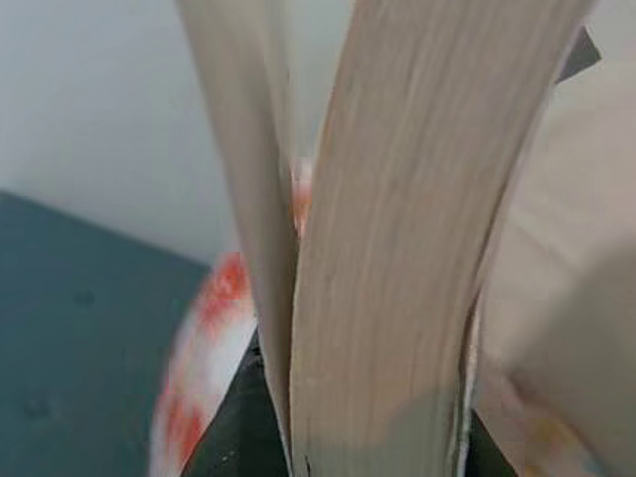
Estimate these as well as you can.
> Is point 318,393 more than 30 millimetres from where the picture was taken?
Yep
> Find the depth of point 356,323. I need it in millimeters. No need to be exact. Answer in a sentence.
The depth is 61 millimetres.
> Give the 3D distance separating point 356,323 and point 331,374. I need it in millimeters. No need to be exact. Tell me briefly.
6 millimetres
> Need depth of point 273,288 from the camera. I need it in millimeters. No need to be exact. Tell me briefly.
Somewhere near 68 millimetres.
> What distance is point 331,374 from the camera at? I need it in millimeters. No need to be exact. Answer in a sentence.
Its depth is about 61 millimetres.
